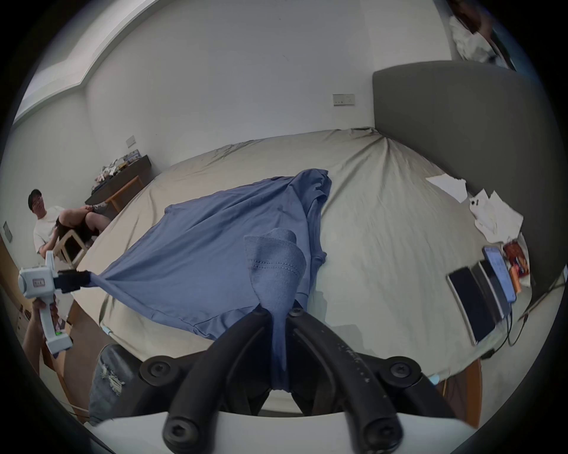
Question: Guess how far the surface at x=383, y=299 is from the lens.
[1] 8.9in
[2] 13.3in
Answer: 1

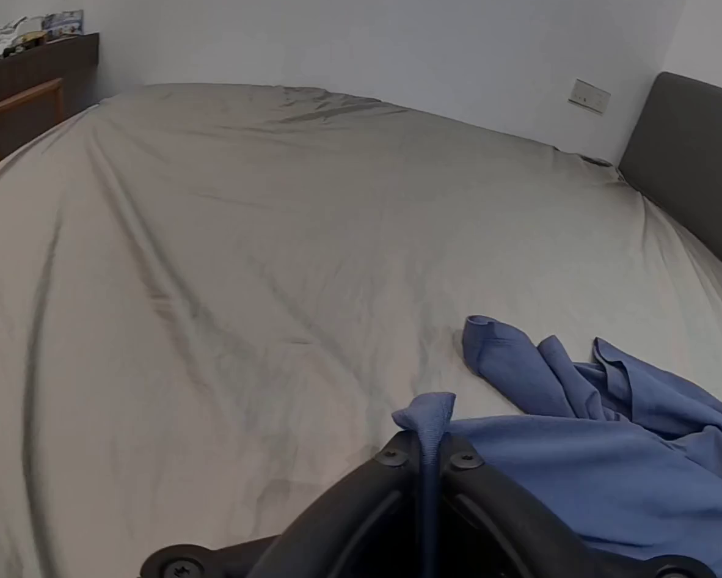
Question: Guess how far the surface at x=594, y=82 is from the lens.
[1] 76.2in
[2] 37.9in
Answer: 2

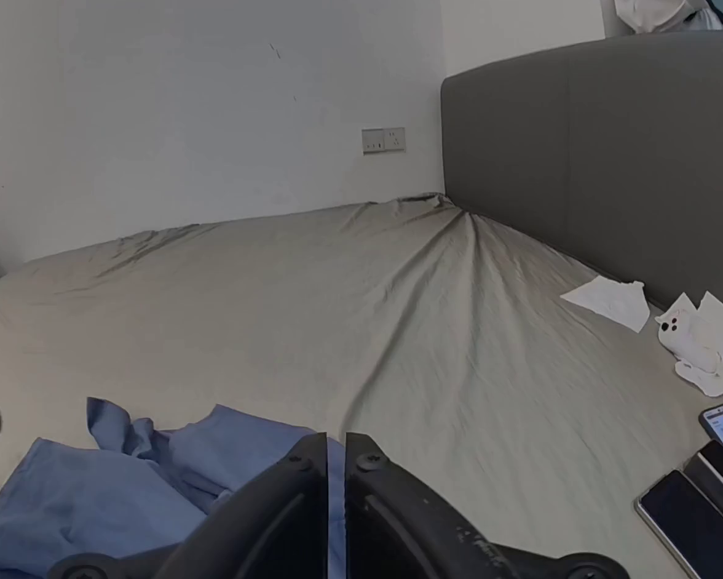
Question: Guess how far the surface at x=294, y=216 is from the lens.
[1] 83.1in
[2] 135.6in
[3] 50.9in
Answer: 3

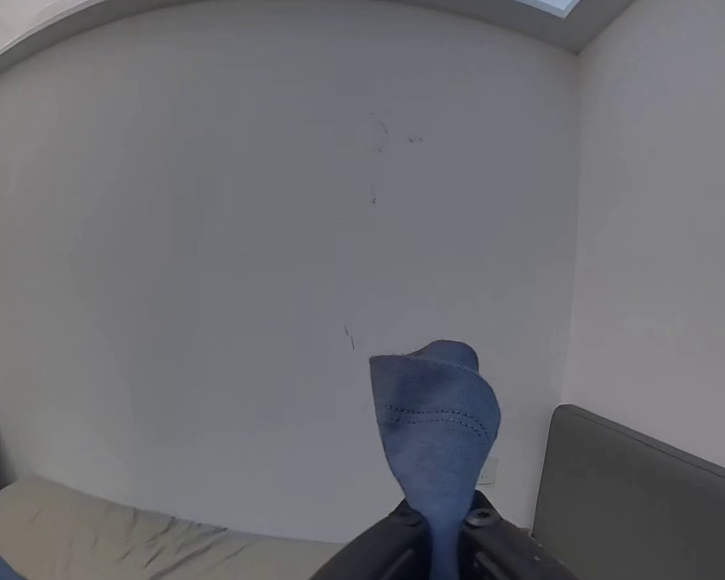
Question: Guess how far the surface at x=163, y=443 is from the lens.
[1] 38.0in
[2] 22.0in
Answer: 1

